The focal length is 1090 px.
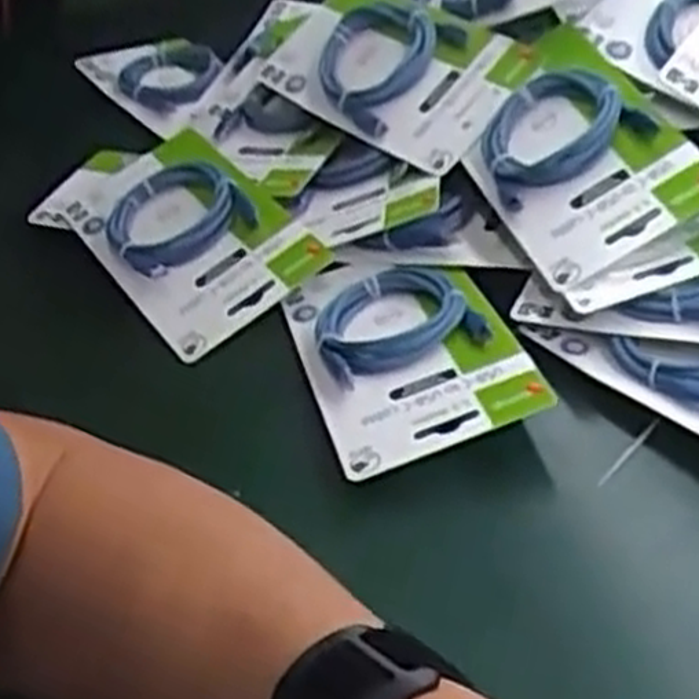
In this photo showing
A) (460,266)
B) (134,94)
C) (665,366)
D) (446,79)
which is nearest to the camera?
(665,366)

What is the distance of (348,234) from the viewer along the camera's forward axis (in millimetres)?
615

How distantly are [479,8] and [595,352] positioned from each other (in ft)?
0.89

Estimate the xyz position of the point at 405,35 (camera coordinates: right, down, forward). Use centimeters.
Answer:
(3.6, -20.0, 69.2)

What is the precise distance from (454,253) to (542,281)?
0.07m

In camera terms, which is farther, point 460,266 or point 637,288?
point 460,266

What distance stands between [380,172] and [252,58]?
23.9cm

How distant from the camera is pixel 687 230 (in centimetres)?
53.2

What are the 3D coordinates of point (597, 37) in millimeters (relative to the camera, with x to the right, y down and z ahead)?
(147, -185, 638)

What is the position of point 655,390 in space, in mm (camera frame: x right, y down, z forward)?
(141, 19, 492)

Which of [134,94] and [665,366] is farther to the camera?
[134,94]

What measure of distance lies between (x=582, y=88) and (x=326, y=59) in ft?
0.60

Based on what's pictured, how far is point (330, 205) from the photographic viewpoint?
2.152 feet

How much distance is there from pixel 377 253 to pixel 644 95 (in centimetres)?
17.3

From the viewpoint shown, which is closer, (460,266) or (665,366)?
(665,366)

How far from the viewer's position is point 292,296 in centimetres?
60.8

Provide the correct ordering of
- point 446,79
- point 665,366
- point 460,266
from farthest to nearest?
point 446,79
point 460,266
point 665,366

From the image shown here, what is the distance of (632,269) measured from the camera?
0.53 metres

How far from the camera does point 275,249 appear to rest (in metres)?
0.62

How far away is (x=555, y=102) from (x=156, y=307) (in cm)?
25.2

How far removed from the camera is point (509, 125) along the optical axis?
2.041 feet

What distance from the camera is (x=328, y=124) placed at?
27.15 inches

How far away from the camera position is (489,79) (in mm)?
646
